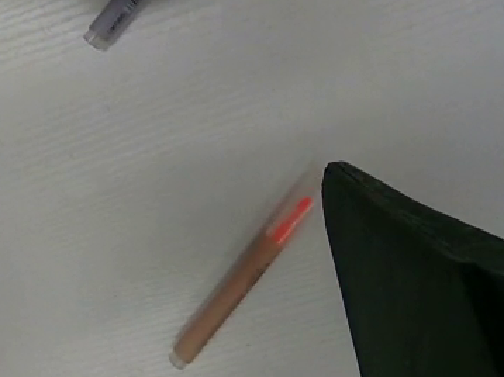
In the photo, the purple pen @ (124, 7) is found to the left of the gripper.
The approach depth from the fingertips to the purple pen is about 11.9 centimeters.
